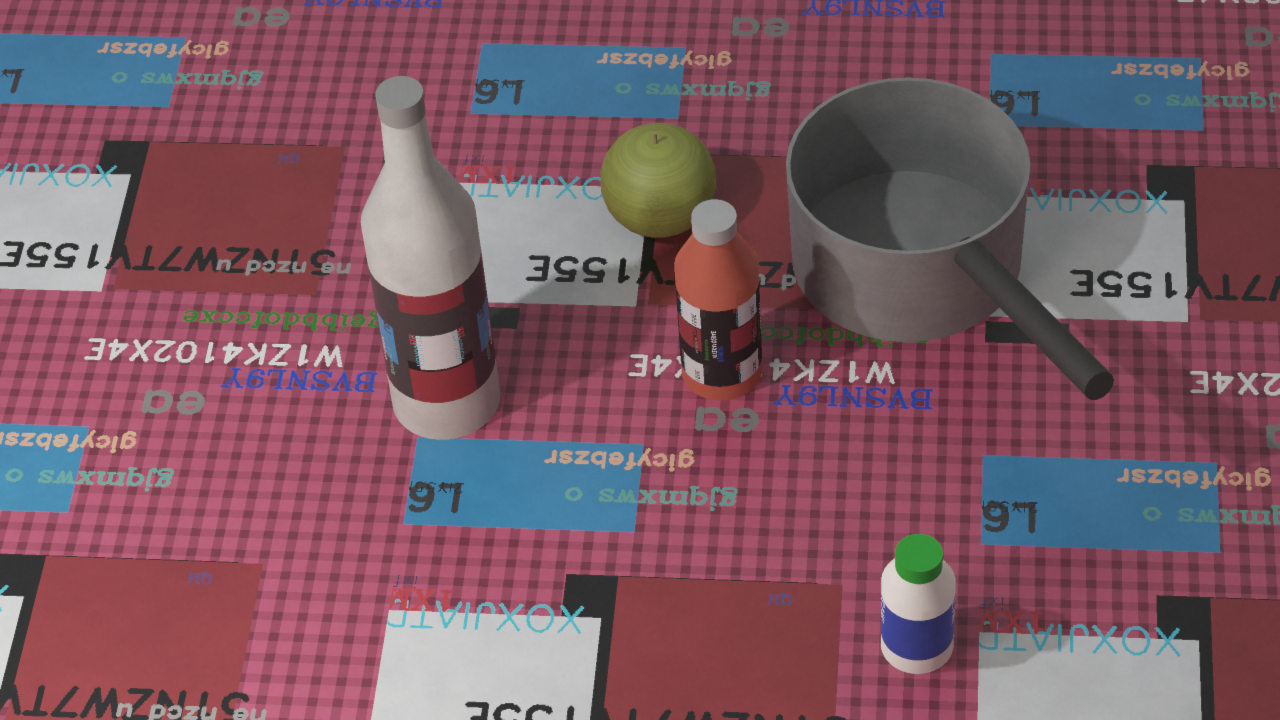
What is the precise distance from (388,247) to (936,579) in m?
0.414

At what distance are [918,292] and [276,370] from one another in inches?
17.97

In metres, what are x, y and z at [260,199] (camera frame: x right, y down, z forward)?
(-0.281, -0.119, 2.400)

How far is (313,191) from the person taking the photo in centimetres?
240.2

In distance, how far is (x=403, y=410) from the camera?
7.332 feet

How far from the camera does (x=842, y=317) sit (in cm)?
228.1

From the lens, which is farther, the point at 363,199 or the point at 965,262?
the point at 363,199

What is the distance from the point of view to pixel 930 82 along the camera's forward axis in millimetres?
2308

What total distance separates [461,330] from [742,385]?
0.210 metres

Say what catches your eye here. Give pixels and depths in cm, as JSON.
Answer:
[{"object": "bottle", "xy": [917, 606], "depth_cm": 204.1}]

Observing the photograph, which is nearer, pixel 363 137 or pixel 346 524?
pixel 346 524

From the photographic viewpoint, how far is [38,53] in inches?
98.97

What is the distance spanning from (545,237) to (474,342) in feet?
0.649

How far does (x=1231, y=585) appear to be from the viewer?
2.126 meters

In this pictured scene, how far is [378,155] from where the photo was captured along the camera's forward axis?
7.949ft

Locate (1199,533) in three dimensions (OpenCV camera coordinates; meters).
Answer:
(0.373, 0.116, 2.155)

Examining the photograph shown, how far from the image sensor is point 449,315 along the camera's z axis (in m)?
2.147

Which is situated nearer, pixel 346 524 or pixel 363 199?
pixel 346 524
